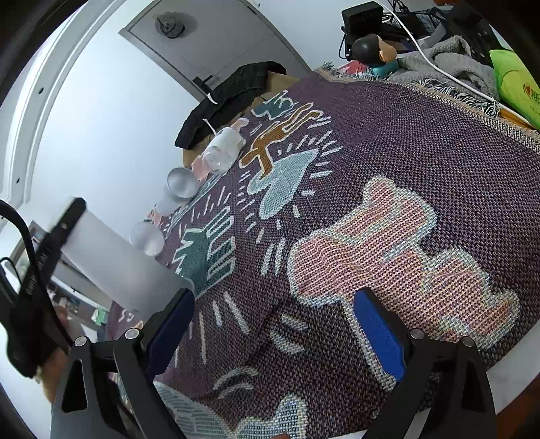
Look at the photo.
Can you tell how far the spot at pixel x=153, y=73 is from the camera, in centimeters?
The depth is 119.2 centimeters.
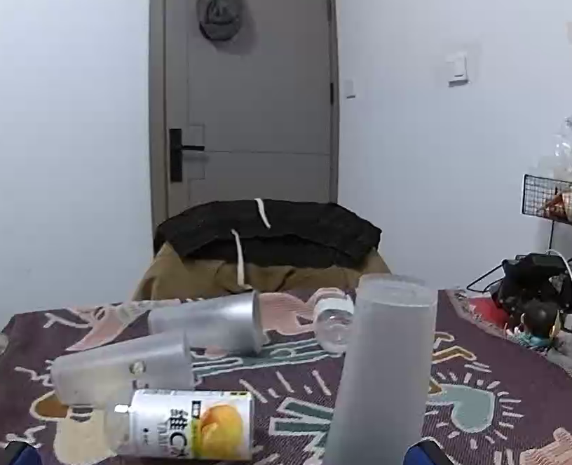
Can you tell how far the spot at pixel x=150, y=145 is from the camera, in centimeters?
The depth is 177.1 centimeters.
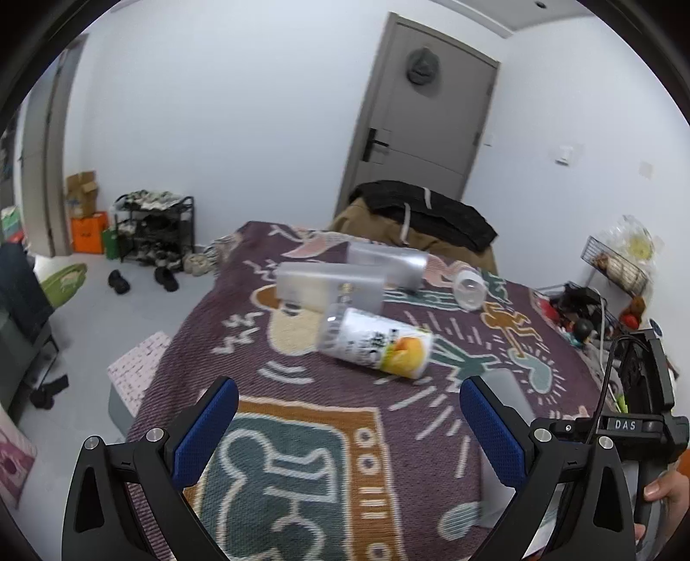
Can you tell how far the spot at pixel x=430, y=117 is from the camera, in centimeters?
The depth is 141.8 centimeters.
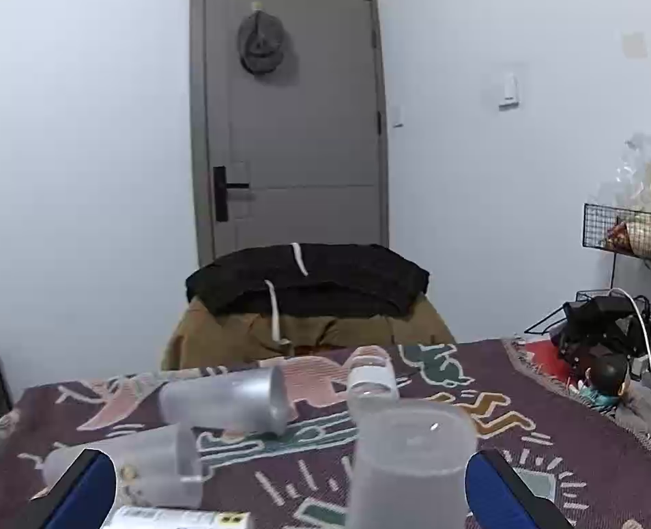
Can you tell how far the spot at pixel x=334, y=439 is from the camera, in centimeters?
The depth is 46.2 centimeters.
